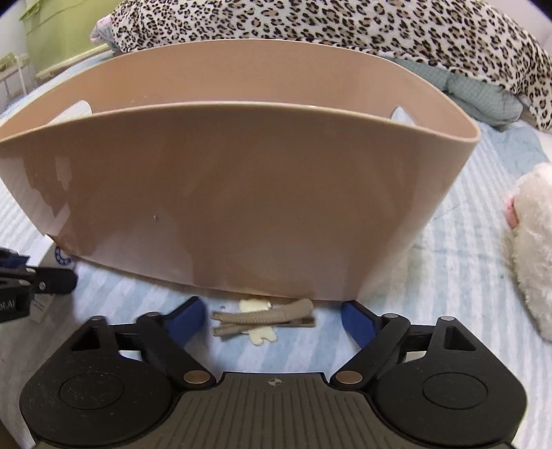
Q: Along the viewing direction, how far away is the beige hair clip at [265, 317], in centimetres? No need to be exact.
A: It's about 14 centimetres away.
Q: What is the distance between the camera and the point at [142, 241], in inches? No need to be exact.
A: Roughly 4 inches from the viewpoint.
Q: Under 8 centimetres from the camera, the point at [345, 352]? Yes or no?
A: No.
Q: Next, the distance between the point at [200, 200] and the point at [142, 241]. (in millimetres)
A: The distance is about 47 millimetres.
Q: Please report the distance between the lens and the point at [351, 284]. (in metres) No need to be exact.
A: That's 0.11 metres.
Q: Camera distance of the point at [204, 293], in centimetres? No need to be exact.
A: 15 centimetres from the camera.
